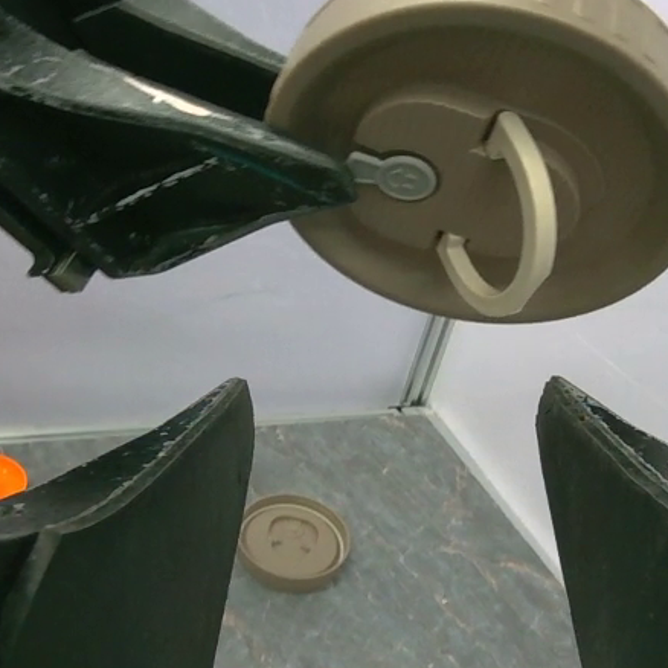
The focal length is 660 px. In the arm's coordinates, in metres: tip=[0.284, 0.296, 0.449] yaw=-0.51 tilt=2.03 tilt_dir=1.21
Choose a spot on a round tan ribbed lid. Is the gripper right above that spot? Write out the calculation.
Round tan ribbed lid: pixel (470, 37)
Spot straight below the gripper: below the image
Gap right in the image ≈ -0.006 m
Gap up in the image ≈ 0.021 m
Image right, in the arm's axes = (cos(yaw), sin(yaw)) = (cos(-0.51), sin(-0.51)) = (0.873, -0.488)
Image up, in the arm's axes = (-sin(yaw), cos(yaw)) = (0.488, 0.873)
Move = gap right · image right + gap up · image up = -0.006 · (0.873, -0.488) + 0.021 · (0.488, 0.873) = (0.005, 0.021) m
New position = tip + move = (0.284, 0.296) + (0.005, 0.021) = (0.289, 0.317) m
Length of the move = √(0.005² + 0.021²) = 0.022 m
Lined up (within 0.02 m)? 0.022 ≥ 0.02, so no
